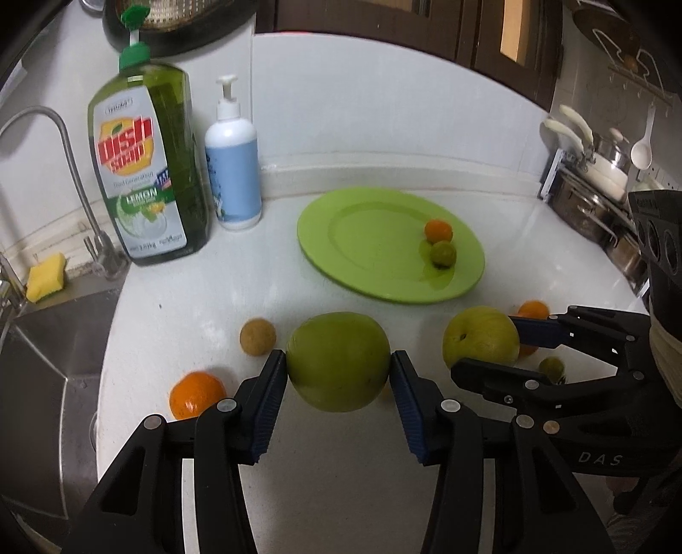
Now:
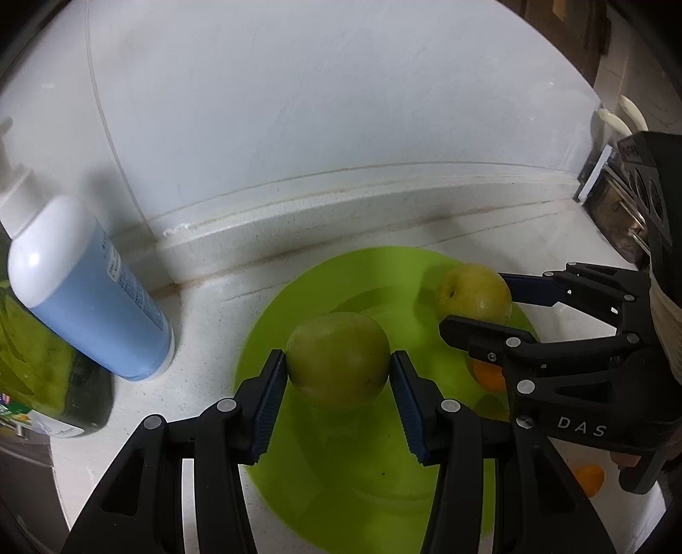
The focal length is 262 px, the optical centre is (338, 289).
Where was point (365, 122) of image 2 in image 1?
[369, 128]
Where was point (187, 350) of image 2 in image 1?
[267, 220]
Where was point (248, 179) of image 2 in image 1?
[311, 148]
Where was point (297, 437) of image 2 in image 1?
[328, 240]
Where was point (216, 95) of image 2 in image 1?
[304, 106]
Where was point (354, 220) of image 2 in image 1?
[362, 179]
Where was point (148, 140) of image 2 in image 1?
[270, 118]
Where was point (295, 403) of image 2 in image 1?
[328, 230]
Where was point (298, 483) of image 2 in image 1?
[327, 253]
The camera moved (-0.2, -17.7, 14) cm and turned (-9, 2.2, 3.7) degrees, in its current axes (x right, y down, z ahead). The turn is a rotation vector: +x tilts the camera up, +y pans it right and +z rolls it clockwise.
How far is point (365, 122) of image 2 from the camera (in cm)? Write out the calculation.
In image 1: (369, 128)
Lens distortion: too large to triangulate
Depth ~ 16.5 cm
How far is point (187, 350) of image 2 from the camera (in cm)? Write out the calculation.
In image 1: (267, 220)
Lens distortion: too large to triangulate
Depth ~ 16.5 cm
